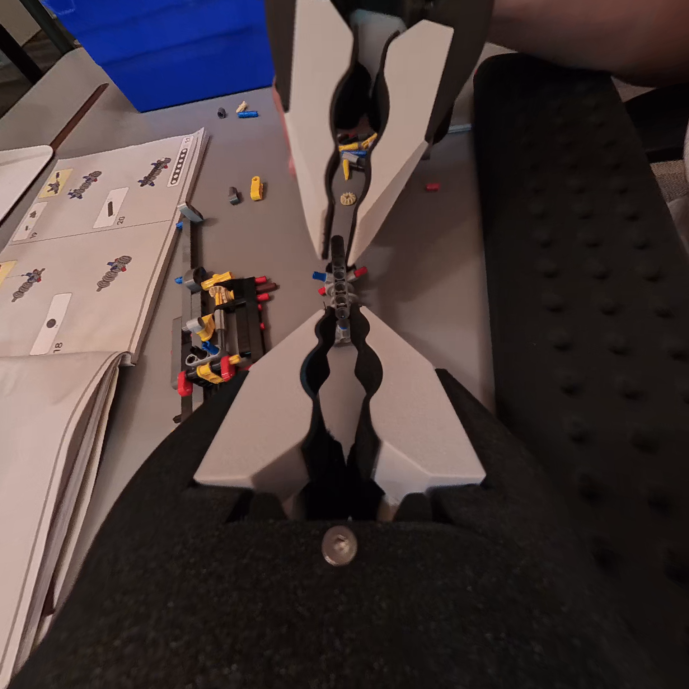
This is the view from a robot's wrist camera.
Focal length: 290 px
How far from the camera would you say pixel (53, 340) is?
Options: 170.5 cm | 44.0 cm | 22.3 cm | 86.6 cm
22.3 cm
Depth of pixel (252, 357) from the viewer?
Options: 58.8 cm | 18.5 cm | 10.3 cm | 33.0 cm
18.5 cm
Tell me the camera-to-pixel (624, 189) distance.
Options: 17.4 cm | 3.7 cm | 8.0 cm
17.4 cm
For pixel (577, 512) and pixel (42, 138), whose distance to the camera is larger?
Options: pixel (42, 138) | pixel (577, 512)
pixel (42, 138)
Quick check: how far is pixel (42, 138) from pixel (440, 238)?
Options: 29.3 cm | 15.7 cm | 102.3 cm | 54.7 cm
54.7 cm
